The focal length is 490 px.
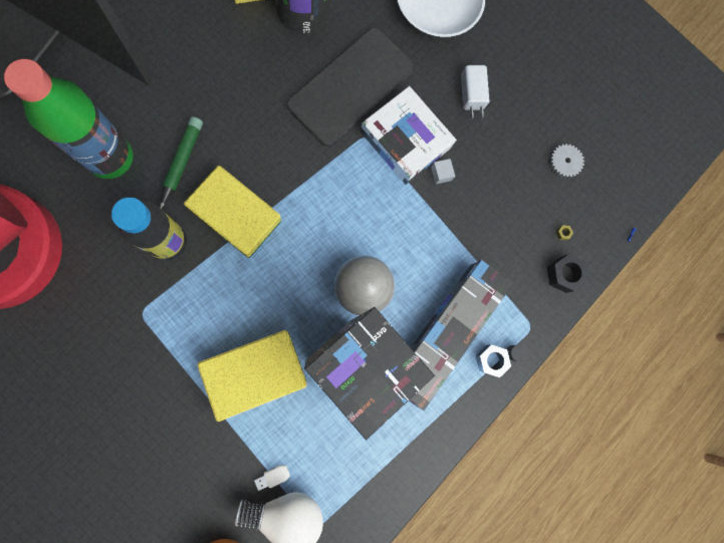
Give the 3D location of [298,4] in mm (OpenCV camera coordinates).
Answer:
(-71, -299, 556)

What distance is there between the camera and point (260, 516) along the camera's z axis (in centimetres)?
48.9

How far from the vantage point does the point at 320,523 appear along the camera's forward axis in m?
0.49

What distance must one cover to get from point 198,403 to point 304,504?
0.16m

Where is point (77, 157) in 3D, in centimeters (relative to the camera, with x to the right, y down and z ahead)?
(-28.8, -11.6, 49.5)

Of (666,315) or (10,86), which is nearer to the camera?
(10,86)

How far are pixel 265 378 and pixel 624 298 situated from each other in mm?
1433

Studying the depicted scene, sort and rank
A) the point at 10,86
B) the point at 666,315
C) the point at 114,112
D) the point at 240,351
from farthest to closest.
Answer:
the point at 666,315
the point at 114,112
the point at 240,351
the point at 10,86

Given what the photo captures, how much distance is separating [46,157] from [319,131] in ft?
1.03

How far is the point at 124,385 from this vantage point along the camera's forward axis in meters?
0.53

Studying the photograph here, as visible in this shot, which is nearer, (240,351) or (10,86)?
(10,86)

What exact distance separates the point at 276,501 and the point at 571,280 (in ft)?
1.38

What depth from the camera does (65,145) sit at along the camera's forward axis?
18.29 inches

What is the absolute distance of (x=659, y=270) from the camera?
1618mm

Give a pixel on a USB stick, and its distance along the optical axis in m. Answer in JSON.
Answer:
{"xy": [272, 477], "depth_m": 0.525}

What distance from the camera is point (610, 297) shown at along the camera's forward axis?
158.6 centimetres

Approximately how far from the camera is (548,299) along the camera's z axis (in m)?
0.60

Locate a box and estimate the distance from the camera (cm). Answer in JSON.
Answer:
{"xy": [368, 371], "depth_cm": 35.3}

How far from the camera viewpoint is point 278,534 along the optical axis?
0.47 m

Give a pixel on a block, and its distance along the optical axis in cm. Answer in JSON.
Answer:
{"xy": [443, 171], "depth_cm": 58.8}
